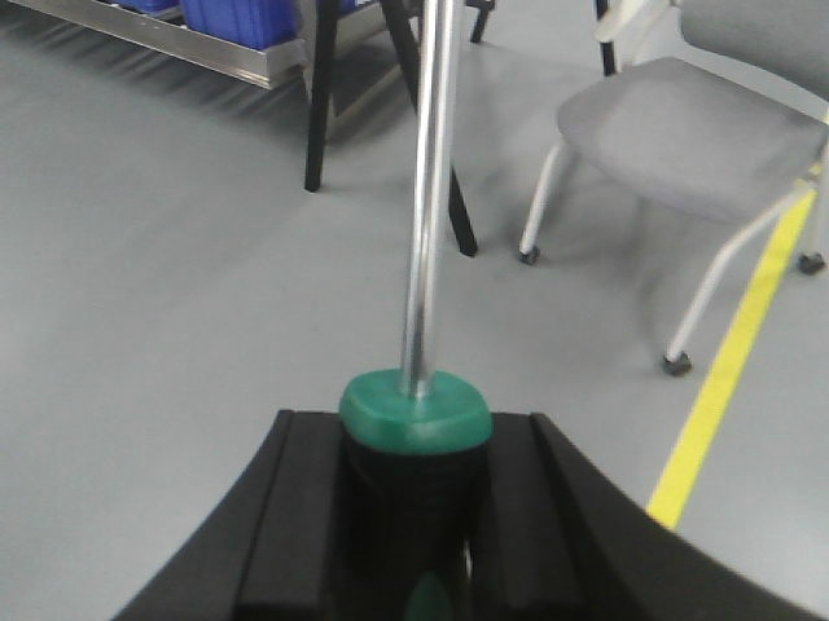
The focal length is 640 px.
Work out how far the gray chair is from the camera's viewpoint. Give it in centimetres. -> 129.1
